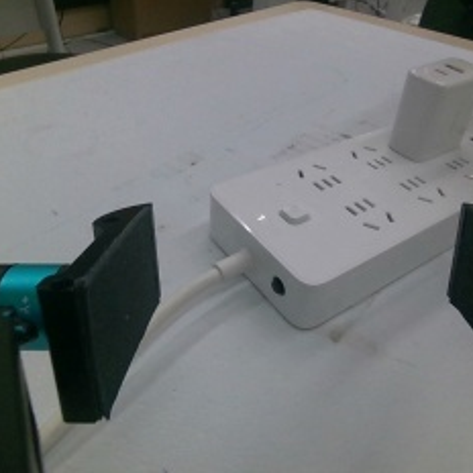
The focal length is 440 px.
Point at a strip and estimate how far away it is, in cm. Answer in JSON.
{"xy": [374, 215], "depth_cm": 22.4}
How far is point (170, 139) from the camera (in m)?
0.331
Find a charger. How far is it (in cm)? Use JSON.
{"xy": [435, 107], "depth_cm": 24.6}
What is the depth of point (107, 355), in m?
0.078
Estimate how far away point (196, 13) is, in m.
2.635
